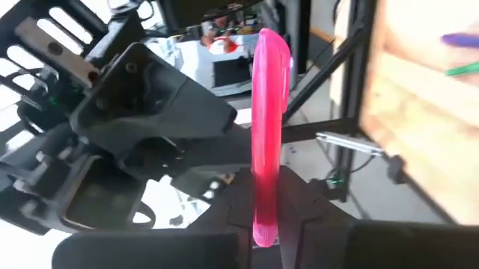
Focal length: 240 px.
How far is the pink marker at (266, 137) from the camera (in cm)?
9.1
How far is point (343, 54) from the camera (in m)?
0.530
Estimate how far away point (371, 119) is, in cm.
55.4
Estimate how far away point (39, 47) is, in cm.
11.3
